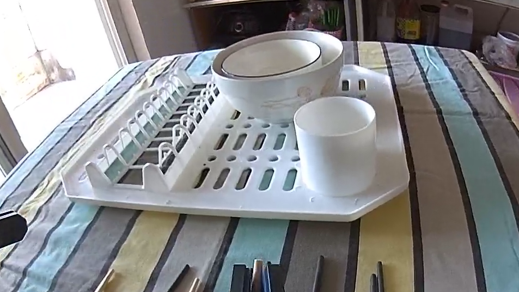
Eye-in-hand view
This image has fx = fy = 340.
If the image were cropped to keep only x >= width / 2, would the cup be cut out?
No.
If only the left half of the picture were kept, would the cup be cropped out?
Yes.
